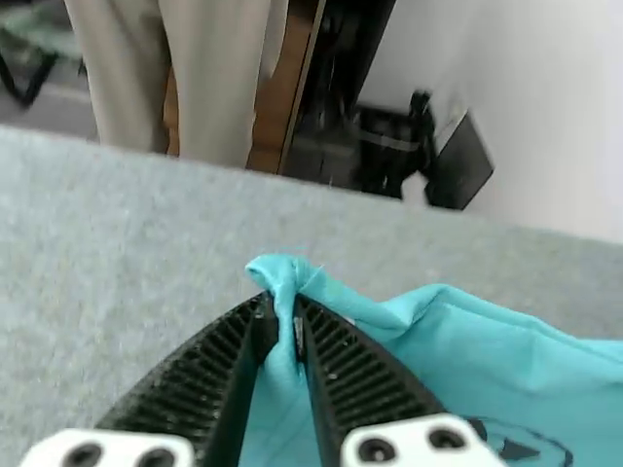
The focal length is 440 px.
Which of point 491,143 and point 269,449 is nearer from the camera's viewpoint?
point 269,449

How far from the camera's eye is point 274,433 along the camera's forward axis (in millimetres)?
134

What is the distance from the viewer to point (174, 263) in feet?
1.612

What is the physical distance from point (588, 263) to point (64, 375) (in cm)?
63.3

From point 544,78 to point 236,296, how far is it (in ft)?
2.417

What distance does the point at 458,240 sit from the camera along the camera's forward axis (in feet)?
1.917

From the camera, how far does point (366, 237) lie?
0.563 m

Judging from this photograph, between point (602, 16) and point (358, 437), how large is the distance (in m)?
0.884

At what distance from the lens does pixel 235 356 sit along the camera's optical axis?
102 millimetres

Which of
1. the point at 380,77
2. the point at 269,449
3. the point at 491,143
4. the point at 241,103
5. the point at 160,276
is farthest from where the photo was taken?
the point at 380,77

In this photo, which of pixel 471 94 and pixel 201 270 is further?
pixel 471 94

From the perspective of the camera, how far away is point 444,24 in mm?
1097

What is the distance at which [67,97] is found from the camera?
1.497m

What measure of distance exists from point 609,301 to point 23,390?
2.135ft

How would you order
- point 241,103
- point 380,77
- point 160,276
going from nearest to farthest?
point 160,276 < point 241,103 < point 380,77

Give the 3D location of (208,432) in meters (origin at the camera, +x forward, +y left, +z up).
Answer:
(0.078, 0.016, -0.036)

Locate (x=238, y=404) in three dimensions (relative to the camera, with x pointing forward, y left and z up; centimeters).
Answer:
(9.8, 1.3, -3.9)

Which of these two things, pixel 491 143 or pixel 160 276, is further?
pixel 491 143

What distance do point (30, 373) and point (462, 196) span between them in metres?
1.024

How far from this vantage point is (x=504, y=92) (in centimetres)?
95.3

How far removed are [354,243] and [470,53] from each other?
748mm

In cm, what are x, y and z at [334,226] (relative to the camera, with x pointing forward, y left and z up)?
(56.7, -4.4, 0.2)

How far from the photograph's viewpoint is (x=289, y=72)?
0.927m
